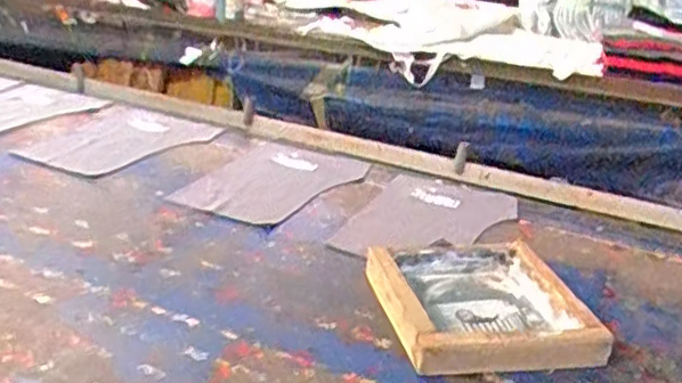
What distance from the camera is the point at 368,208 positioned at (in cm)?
114.7

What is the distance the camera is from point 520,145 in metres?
1.983

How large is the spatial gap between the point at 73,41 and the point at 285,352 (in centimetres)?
187.2

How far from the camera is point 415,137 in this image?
2056 millimetres

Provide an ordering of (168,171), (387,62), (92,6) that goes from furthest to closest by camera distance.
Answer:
(92,6), (387,62), (168,171)

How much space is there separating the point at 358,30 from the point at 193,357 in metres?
1.484

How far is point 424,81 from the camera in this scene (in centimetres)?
195.8

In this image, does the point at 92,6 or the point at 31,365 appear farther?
the point at 92,6

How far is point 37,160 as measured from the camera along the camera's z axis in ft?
4.029

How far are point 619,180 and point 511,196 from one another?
760 millimetres

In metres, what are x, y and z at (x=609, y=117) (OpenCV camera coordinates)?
(0.711, -0.195, 1.864)

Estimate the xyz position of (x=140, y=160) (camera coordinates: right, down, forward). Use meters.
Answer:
(-0.360, -0.056, 1.268)

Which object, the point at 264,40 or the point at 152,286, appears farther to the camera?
the point at 264,40

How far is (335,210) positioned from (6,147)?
0.594 m

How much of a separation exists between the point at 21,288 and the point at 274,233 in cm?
36.0

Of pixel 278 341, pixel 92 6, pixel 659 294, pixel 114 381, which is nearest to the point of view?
pixel 114 381

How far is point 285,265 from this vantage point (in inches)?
39.42

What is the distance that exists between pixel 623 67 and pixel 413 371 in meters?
1.372

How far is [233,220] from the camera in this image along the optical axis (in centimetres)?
109.4

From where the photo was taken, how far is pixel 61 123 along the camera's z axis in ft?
4.448

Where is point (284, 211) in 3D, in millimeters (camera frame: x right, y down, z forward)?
(-91, 32, 1139)

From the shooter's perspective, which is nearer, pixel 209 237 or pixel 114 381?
pixel 114 381

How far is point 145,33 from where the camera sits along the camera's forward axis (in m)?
2.186
